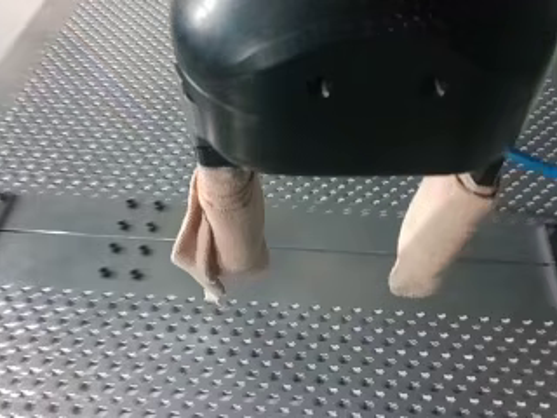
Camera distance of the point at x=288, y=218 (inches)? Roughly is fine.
Roughly 23 in.
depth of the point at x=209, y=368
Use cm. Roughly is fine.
Roughly 47 cm.
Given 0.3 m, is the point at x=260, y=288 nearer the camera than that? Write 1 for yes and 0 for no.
0
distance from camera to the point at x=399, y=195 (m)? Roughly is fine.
Roughly 0.60 m.
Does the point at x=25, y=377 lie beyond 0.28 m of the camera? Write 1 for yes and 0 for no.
1
